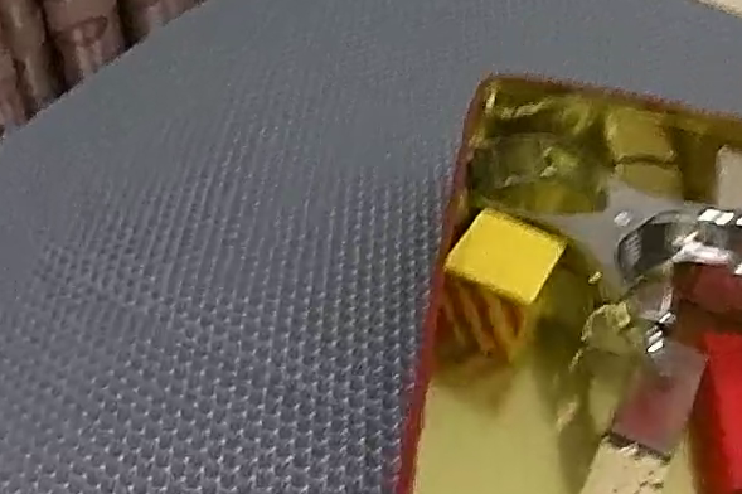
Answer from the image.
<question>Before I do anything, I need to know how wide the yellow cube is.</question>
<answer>Approximately 3.1 cm.</answer>
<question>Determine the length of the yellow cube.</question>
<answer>4.5 cm, roughly.</answer>
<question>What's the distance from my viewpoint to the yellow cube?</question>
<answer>The yellow cube sits about 23.5 cm away.</answer>
